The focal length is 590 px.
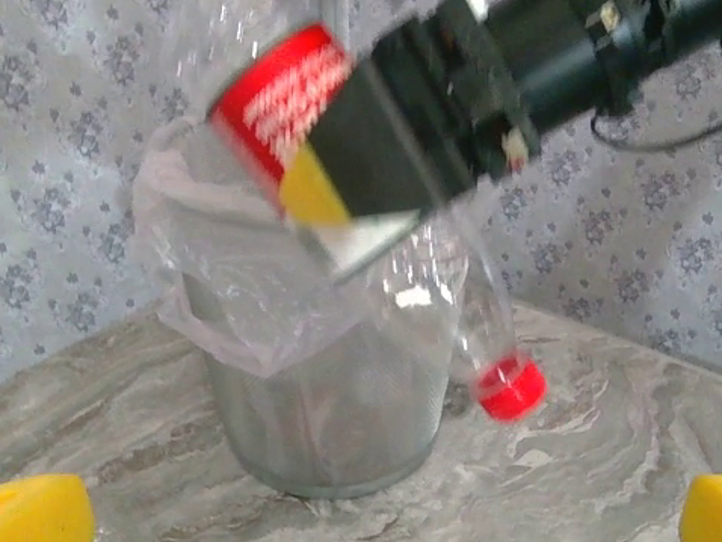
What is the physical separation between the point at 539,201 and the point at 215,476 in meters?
0.518

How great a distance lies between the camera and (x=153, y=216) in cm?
32.9

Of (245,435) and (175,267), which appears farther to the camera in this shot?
(245,435)

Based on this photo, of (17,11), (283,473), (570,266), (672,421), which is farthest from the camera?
(570,266)

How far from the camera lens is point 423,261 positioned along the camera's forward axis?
239mm

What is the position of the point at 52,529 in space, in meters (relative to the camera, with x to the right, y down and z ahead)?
(-0.044, 0.037, 0.084)

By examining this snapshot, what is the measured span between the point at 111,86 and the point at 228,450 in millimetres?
398

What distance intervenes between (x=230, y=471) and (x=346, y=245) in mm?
374

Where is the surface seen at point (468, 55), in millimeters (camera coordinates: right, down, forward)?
(36, -72, 197)

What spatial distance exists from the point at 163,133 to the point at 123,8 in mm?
240

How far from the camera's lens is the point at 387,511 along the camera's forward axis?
1.626 feet

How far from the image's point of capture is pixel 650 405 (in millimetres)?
602

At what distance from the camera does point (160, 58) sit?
67.0cm

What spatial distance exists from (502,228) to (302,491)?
1.557 feet

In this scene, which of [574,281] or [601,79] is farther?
[574,281]

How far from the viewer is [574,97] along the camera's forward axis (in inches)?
8.61

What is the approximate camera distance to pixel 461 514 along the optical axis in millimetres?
492

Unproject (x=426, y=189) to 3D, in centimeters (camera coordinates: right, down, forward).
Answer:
(2.3, -2.8, 20.7)

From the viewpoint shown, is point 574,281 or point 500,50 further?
point 574,281

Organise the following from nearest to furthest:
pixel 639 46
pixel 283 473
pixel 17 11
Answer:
pixel 639 46, pixel 283 473, pixel 17 11

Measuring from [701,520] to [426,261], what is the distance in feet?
0.527

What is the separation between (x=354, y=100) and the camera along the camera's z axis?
8.07 inches

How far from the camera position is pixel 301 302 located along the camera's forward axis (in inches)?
14.19
